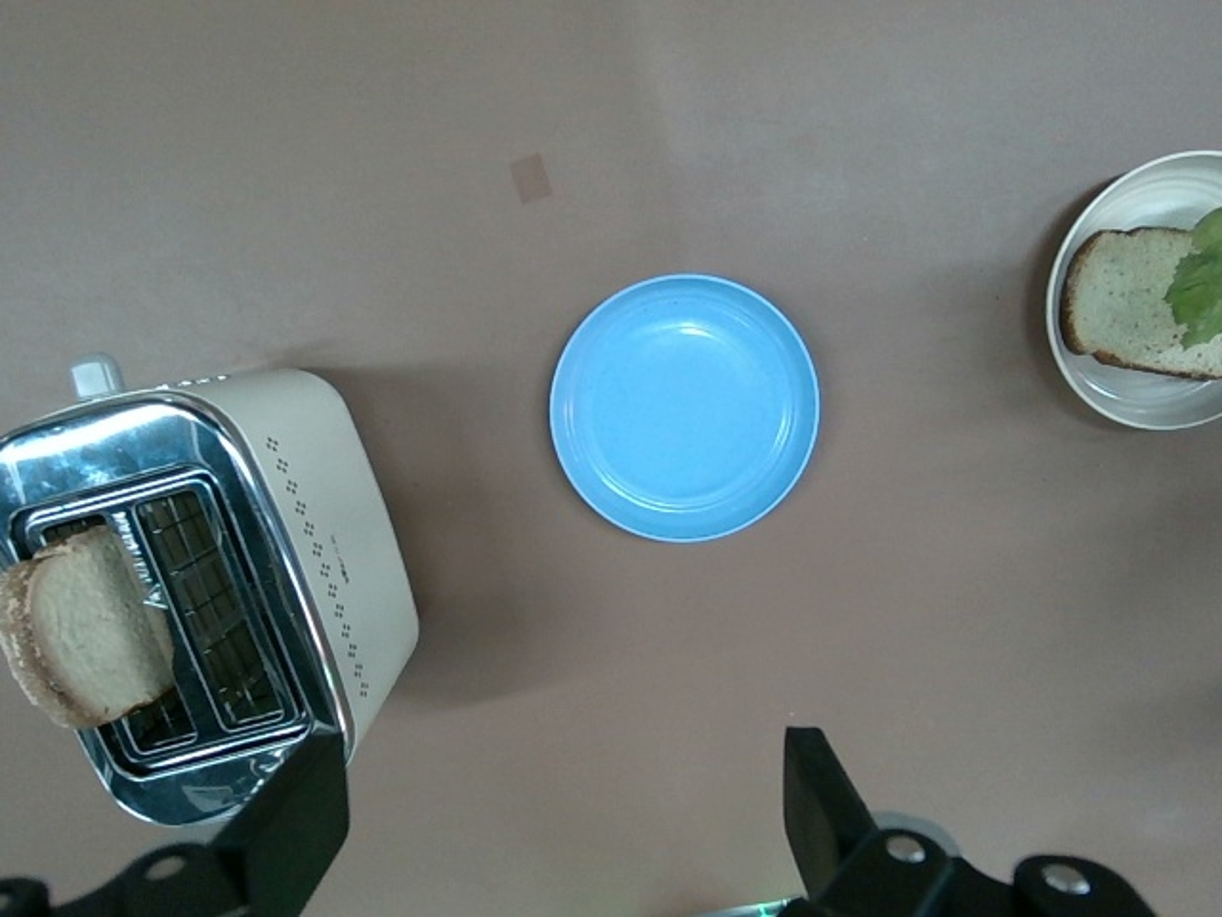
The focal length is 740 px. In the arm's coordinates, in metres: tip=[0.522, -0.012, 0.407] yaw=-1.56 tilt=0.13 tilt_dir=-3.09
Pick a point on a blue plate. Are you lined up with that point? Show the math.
Blue plate: pixel (684, 386)
Going straight down, the gripper lands at: (599, 434)
Offset right in the picture ≈ 0.064 m
Offset up in the picture ≈ 0.034 m
Picture right, in the arm's axes = (cos(yaw), sin(yaw)) = (cos(-1.56), sin(-1.56)) = (0.011, -1.000)
Picture up, in the arm's axes = (-sin(yaw), cos(yaw)) = (1.000, 0.011)
Move = offset right × picture right + offset up × picture up = 0.064 × (0.011, -1.000) + 0.034 × (1.000, 0.011) = (0.035, -0.064) m
New position = tip + move = (0.522, -0.012) + (0.035, -0.064) = (0.557, -0.076) m
Length of the move = √(0.035² + (-0.064)²) = 0.073 m
Lined up (within 0.02 m)? 0.073 ≥ 0.02, so no
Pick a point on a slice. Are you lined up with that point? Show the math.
Slice: pixel (86, 648)
Going straight down, the gripper lands at: (599, 434)
Offset right in the picture ≈ -0.264 m
Offset up in the picture ≈ -0.070 m
Picture right, in the arm's axes = (cos(yaw), sin(yaw)) = (cos(-1.56), sin(-1.56)) = (0.011, -1.000)
Picture up, in the arm's axes = (-sin(yaw), cos(yaw)) = (1.000, 0.011)
Move = offset right × picture right + offset up × picture up = -0.264 × (0.011, -1.000) + (-0.070) × (1.000, 0.011) = (-0.073, 0.263) m
New position = tip + move = (0.522, -0.012) + (-0.073, 0.263) = (0.449, 0.251) m
Length of the move = √((-0.073)² + 0.263²) = 0.273 m
Lined up (within 0.02 m)? 0.273 ≥ 0.02, so no
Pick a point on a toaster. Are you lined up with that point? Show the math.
Toaster: pixel (235, 486)
Going straight down, the gripper lands at: (599, 434)
Offset right in the picture ≈ -0.190 m
Offset up in the picture ≈ 0.007 m, ignoring height (the point only appears below the landing spot because of the viewpoint)
Picture right, in the arm's axes = (cos(yaw), sin(yaw)) = (cos(-1.56), sin(-1.56)) = (0.011, -1.000)
Picture up, in the arm's axes = (-sin(yaw), cos(yaw)) = (1.000, 0.011)
Move = offset right × picture right + offset up × picture up = -0.190 × (0.011, -1.000) + 0.007 × (1.000, 0.011) = (0.005, 0.190) m
New position = tip + move = (0.522, -0.012) + (0.005, 0.190) = (0.527, 0.178) m
Length of the move = √(0.005² + 0.190²) = 0.190 m
Lined up (within 0.02 m)? 0.190 ≥ 0.02, so no
